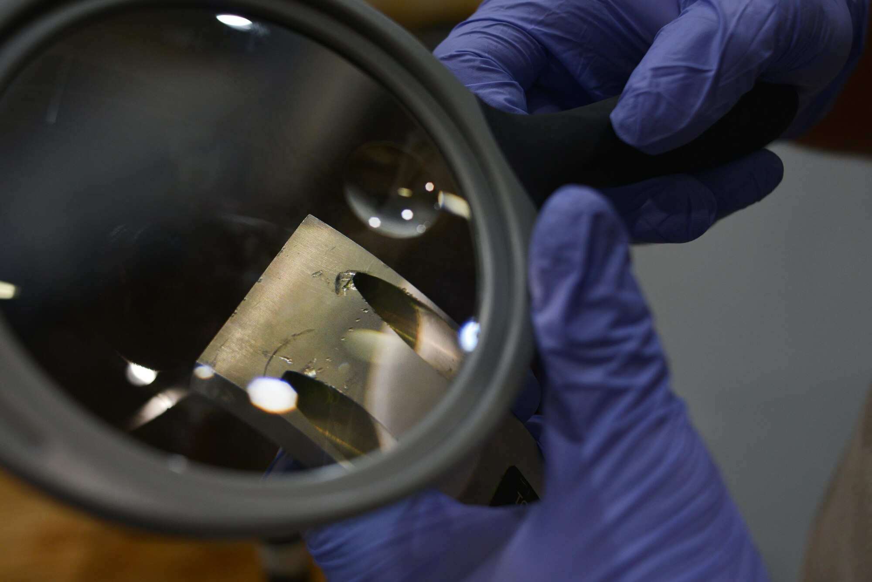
The z-distance from the camera to the magnifier handle is 21.3 centimeters.
Point (318, 399) sits 17.7 centimeters from the camera.
The direct distance between point (568, 420) and the magnifier handle at pixel (620, 161) works out to 9.2 centimeters.
The distance from the camera to point (568, 420) is 16.6 centimeters.
The range from the camera to point (0, 58) is 13.1 centimeters.
In camera coordinates, point (136, 121) has a depth of 17.0 centimeters.
In the real scene, point (0, 58) and point (136, 121) are separated by 4.0 centimeters, point to point.
